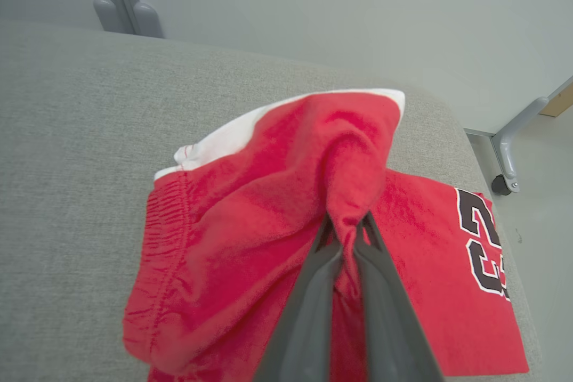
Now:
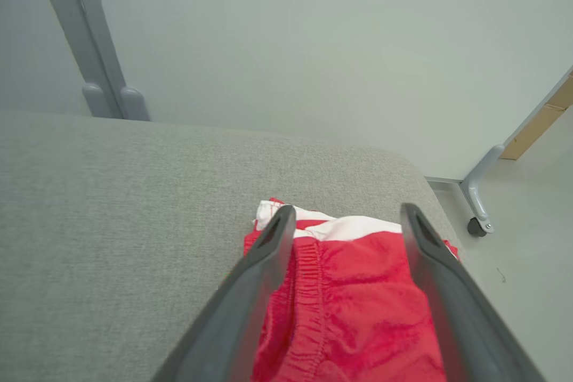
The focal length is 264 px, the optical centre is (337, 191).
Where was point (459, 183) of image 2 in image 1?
[490, 137]
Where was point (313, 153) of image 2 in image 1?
[343, 85]
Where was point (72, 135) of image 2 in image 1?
[84, 48]
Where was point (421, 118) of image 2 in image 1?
[462, 58]
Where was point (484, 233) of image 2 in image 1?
[509, 192]
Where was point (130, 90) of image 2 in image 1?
[144, 6]
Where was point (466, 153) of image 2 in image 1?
[505, 103]
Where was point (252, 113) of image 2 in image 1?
[275, 39]
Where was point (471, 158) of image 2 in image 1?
[509, 110]
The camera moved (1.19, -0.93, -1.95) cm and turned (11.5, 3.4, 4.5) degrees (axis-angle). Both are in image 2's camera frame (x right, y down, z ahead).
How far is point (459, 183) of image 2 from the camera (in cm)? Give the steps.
Same point in image 1: (490, 137)
Lens distortion: small
Without the rotation = (490, 137) rotated by (-11.5, -3.4, -4.5) degrees = (464, 181)
Parallax in x = 464 - 459 = 5 px, too small to triangulate
Depth ≈ 95.6 cm
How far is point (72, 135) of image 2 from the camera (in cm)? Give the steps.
Same point in image 1: (84, 48)
Lens distortion: too large to triangulate
Depth ≈ 26.3 cm
